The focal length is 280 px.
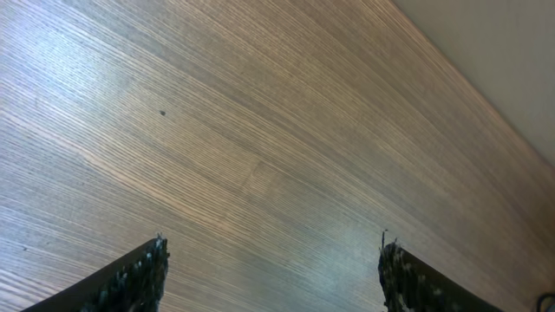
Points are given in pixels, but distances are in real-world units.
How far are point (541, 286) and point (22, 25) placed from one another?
0.89m

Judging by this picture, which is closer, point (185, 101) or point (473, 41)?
point (185, 101)

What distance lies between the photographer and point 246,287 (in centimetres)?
34.8

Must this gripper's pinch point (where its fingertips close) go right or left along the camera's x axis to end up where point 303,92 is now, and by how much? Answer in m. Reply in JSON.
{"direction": "right", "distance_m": 0.032}

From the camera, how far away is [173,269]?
318 mm

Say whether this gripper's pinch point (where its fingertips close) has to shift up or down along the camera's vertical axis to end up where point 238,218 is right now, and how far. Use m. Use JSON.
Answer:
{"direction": "down", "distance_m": 0.041}

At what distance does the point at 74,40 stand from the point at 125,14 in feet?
0.18

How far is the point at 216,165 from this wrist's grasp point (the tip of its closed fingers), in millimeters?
243

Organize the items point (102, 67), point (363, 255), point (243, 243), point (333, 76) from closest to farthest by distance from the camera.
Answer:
point (102, 67) < point (243, 243) < point (333, 76) < point (363, 255)

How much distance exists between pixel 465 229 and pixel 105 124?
0.54 metres

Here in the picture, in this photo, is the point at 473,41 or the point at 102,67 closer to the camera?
the point at 102,67

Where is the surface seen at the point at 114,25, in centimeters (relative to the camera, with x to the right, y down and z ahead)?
(-16.7, -13.4, 28.4)

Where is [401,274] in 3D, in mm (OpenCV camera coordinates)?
(36, 34, 81)

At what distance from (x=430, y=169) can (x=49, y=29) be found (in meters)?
0.50

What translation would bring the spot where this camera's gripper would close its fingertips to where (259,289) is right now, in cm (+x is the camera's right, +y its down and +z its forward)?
(-2.2, 13.3, 25.9)

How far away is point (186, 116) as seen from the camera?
1.024 feet

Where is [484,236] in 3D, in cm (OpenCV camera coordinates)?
(35.7, 13.8, 48.2)

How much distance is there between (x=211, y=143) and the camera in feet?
1.06

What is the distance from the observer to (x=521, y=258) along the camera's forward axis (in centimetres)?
51.9

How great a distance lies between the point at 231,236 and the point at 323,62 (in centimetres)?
24.5

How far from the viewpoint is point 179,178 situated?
314mm

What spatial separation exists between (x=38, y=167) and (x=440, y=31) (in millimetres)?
514

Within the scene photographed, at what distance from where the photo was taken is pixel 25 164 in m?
0.27

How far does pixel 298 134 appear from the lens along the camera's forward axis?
35.7cm

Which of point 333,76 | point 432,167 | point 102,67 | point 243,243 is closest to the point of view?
point 102,67

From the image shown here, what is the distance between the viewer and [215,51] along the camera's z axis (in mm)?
318
